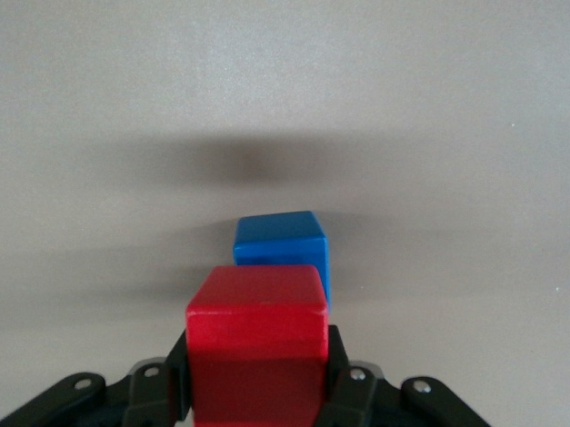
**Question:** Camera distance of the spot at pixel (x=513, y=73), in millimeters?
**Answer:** Its depth is about 214 mm.

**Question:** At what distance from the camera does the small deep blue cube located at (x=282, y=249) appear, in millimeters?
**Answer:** 185 mm from the camera.

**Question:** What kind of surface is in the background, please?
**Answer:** A plain, light grey surface

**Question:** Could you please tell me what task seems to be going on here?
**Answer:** Picking up or stacking blocks

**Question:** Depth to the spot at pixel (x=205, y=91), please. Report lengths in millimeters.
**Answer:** It's about 204 mm away.

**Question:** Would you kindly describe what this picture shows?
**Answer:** A black gripper holds a red block in front of a blue block, with a plain light grey surface beneath them.

